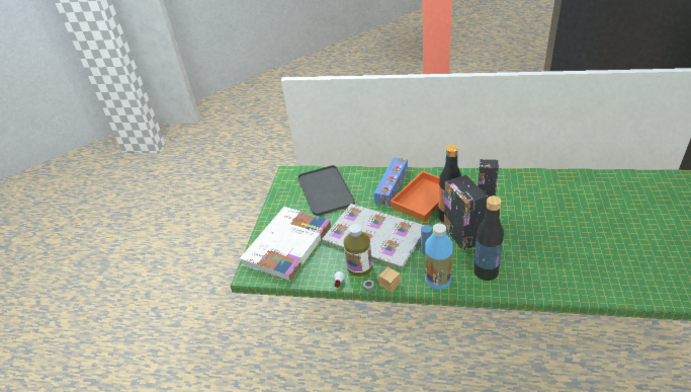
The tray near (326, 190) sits 1.62 m from the camera.
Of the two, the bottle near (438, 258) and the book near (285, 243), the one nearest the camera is the bottle.
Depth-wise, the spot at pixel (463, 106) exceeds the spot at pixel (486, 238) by 0.54 m.
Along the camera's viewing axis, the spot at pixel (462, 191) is 1.31 m out.
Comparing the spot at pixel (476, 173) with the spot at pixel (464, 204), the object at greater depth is the spot at pixel (476, 173).
